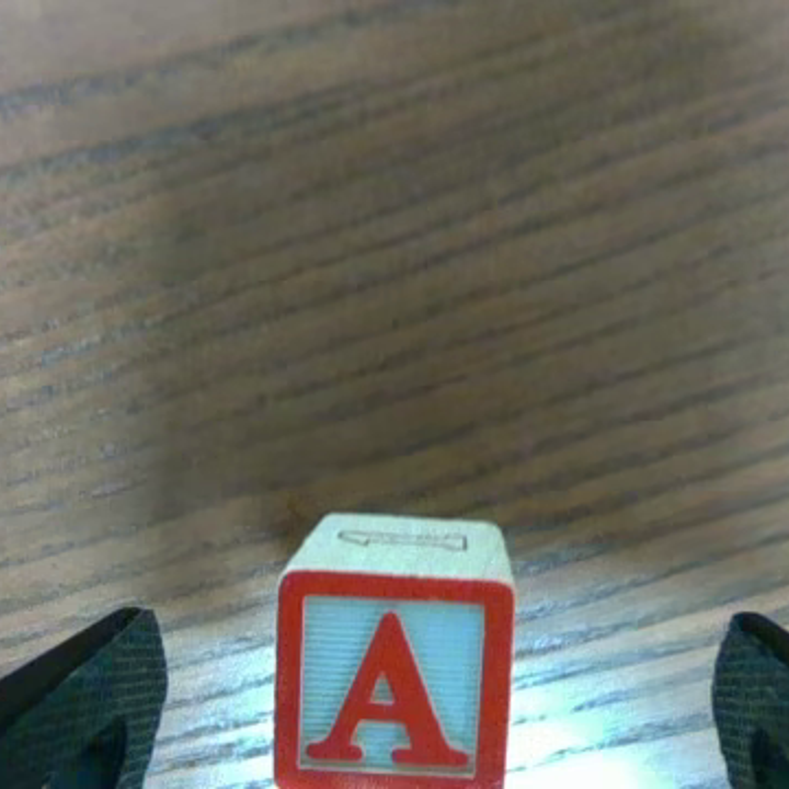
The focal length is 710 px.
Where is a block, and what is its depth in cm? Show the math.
Location: (395, 595)
Endpoints: (276, 649), (511, 655)
Size in pixels = √((511 − 276)² + (655 − 649)²) = 235 px
Physical size ≈ 3.1 cm
Distance from the camera = focal length × physical size ÷ size in pixels = 710 × 3.1 ÷ 235 = 9.4 cm
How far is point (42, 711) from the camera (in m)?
0.07
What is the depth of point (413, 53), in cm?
11.5
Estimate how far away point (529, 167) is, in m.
0.12
